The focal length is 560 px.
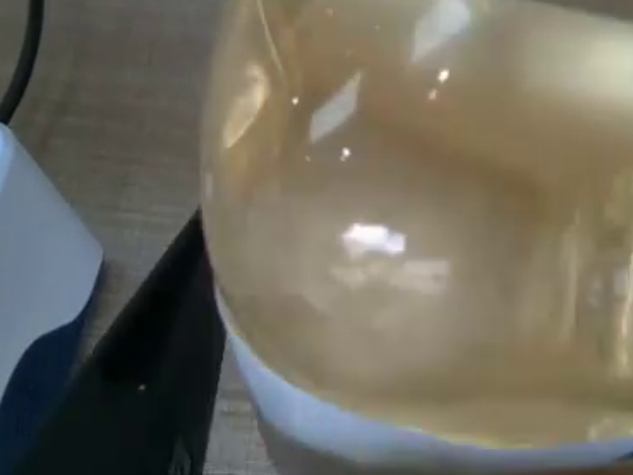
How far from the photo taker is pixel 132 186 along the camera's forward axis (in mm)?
200

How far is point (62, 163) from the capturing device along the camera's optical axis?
0.667 ft

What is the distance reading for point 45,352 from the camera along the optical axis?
0.138 meters

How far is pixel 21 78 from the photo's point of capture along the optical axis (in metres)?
0.216

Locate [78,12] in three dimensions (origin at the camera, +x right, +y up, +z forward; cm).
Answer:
(-9.7, 9.3, 23.7)

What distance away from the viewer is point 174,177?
0.203m

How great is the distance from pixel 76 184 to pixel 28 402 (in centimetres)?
8.8

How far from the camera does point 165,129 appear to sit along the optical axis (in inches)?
8.36

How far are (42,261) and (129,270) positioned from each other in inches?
2.10

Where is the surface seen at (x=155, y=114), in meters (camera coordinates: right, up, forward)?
(-0.060, 0.047, 0.216)

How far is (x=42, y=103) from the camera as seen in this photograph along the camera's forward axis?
0.215 metres

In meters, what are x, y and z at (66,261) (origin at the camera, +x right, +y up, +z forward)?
(-0.061, -0.006, 0.143)

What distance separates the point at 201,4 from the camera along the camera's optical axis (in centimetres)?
24.4

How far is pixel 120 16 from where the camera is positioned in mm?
238
